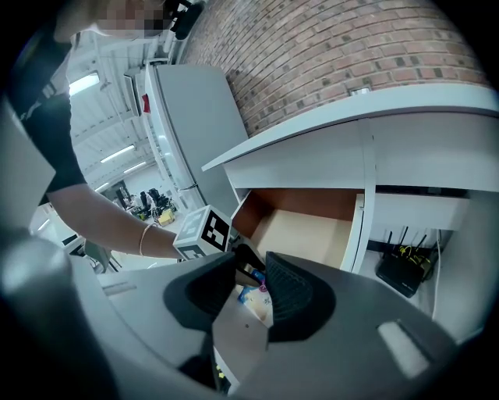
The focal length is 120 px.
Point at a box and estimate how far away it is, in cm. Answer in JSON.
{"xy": [203, 235], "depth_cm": 15.2}
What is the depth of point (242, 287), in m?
0.27
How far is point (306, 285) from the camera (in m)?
0.05
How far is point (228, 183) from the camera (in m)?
0.75
